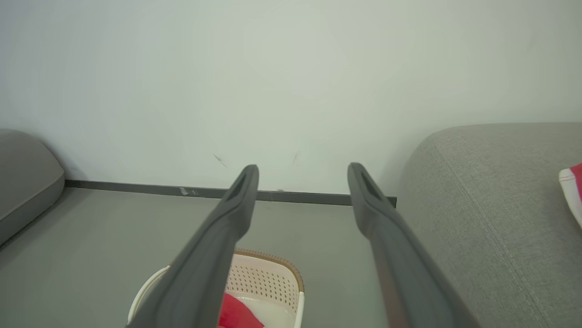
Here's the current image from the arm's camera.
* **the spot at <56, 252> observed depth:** 0.688 metres
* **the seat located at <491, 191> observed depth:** 0.279 metres
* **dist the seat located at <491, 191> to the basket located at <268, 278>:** 0.419 metres
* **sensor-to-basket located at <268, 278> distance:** 0.474 metres
